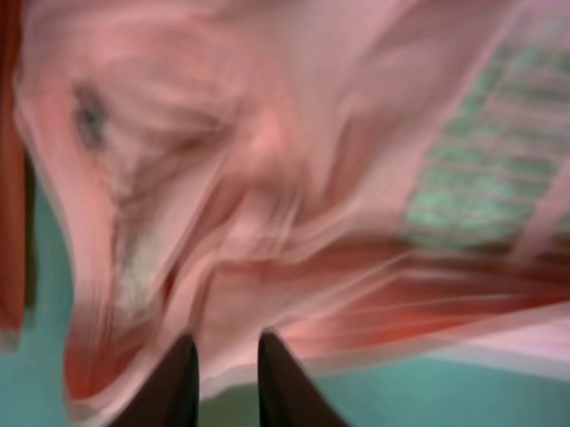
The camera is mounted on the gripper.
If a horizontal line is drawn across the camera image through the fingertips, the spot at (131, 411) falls below it.
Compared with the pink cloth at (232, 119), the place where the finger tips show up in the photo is lower.
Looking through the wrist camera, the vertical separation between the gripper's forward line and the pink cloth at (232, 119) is 3.5 centimetres up.
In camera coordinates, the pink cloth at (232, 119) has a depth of 17.0 centimetres.
